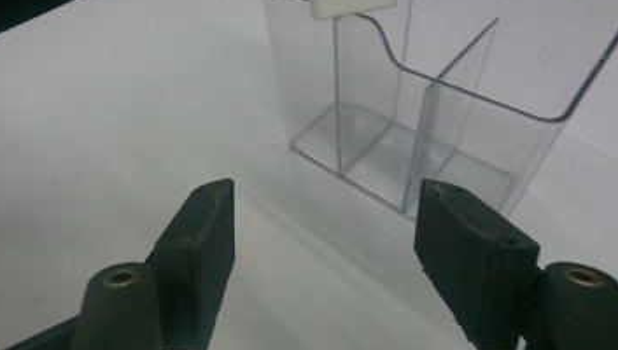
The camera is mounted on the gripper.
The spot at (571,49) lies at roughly 0.153 meters from the camera.
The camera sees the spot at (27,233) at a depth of 0.213 meters.
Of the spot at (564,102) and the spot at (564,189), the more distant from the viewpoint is the spot at (564,189).
